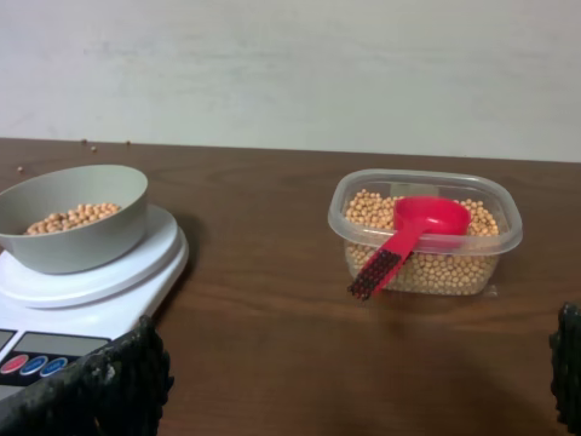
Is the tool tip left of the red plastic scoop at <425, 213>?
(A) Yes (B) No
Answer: (A) Yes
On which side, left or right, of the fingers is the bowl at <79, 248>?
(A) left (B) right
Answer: (A) left
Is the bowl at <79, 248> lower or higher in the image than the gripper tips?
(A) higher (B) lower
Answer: (A) higher
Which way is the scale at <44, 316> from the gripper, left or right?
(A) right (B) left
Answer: (B) left
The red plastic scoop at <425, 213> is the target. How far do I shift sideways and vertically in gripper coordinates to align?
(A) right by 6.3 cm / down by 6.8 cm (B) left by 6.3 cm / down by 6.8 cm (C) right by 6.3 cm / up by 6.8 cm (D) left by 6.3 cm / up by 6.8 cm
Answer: (A) right by 6.3 cm / down by 6.8 cm
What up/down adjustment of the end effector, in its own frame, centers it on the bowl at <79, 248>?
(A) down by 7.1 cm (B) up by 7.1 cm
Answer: (A) down by 7.1 cm
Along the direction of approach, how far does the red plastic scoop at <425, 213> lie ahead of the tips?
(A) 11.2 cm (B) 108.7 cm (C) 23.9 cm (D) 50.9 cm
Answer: (C) 23.9 cm
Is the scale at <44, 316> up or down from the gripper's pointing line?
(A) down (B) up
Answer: (A) down
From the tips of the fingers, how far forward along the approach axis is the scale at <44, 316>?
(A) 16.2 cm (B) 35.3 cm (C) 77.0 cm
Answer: (A) 16.2 cm
